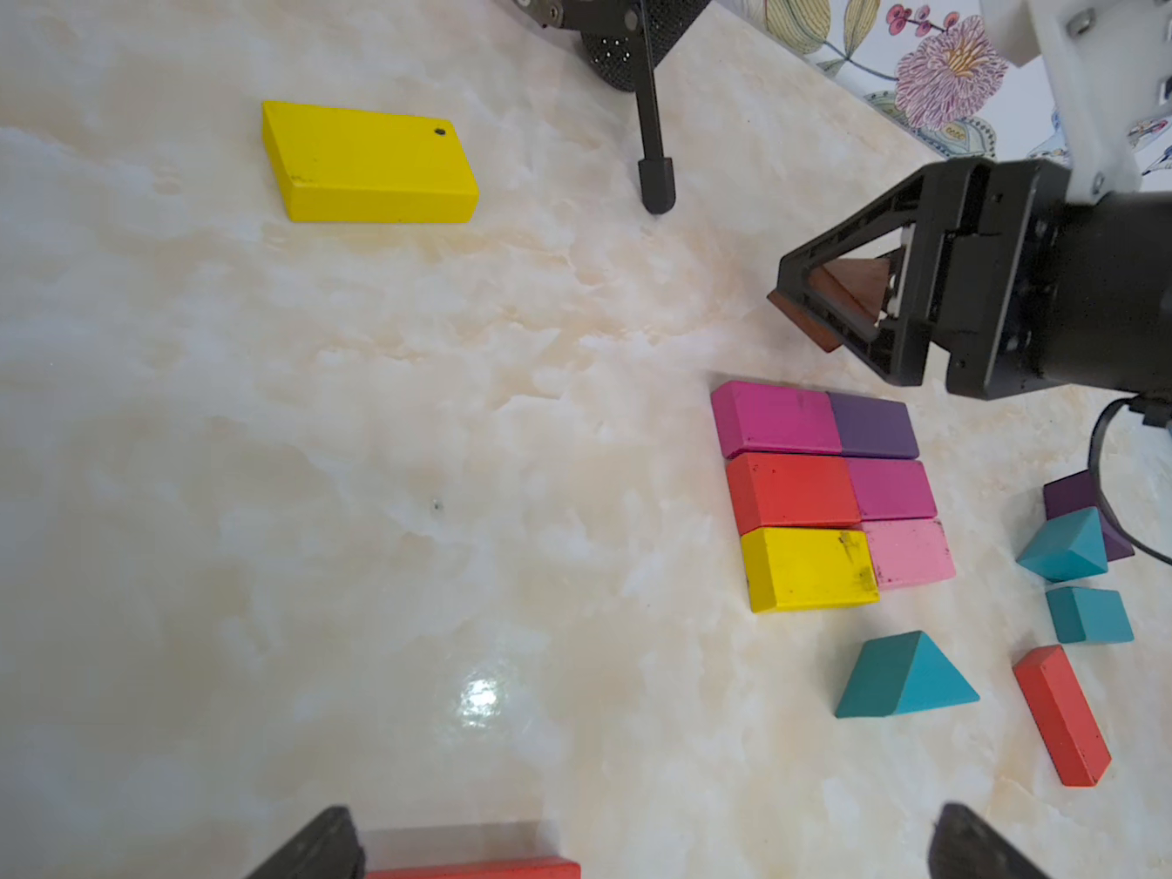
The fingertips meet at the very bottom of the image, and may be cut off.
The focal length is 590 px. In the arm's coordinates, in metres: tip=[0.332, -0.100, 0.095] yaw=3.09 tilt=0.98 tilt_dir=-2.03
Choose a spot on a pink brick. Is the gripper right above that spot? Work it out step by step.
Pink brick: at (904, 542)
Going straight down, the gripper lands at: (492, 813)
Error right in the image ≈ 0.177 m
Error up in the image ≈ 0.100 m
Image right, in the arm's axes = (cos(yaw), sin(yaw)) = (cos(3.09), sin(3.09)) = (-0.999, 0.052)
Image up, in the arm's axes = (-sin(yaw), cos(yaw)) = (-0.052, -0.999)
Move = error right × image right + error up × image up = 0.177 × (-0.999, 0.052) + 0.100 × (-0.052, -0.999) = (-0.182, -0.091) m
New position = tip + move = (0.332, -0.100) + (-0.182, -0.091) = (0.150, -0.191) m
Length of the move = √((-0.182)² + (-0.091)²) = 0.203 m
Lined up (within 0.02 m)? 0.203 ≥ 0.02, so no
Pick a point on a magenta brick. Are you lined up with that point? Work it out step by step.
Magenta brick: at (775, 419)
Going straight down, the gripper lands at: (492, 813)
Error right in the image ≈ 0.104 m
Error up in the image ≈ 0.140 m
Image right, in the arm's axes = (cos(yaw), sin(yaw)) = (cos(3.09), sin(3.09)) = (-0.999, 0.052)
Image up, in the arm's axes = (-sin(yaw), cos(yaw)) = (-0.052, -0.999)
Move = error right × image right + error up × image up = 0.104 × (-0.999, 0.052) + 0.140 × (-0.052, -0.999) = (-0.111, -0.134) m
New position = tip + move = (0.332, -0.100) + (-0.111, -0.134) = (0.221, -0.234) m
Length of the move = √((-0.111)² + (-0.134)²) = 0.174 m
Lined up (within 0.02 m)? 0.174 ≥ 0.02, so no
